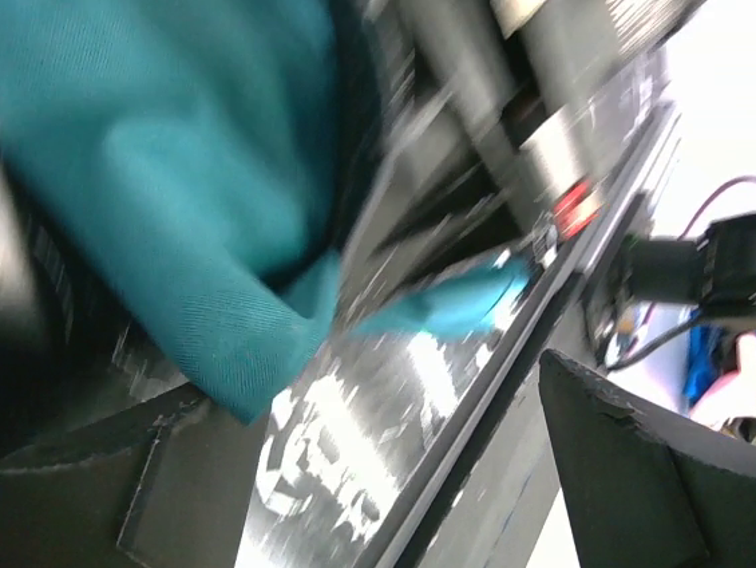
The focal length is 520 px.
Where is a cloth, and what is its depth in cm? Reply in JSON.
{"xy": [163, 101], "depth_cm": 12.8}
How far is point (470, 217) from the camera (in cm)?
16.3
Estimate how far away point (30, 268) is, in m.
0.120
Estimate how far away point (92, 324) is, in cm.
13.2
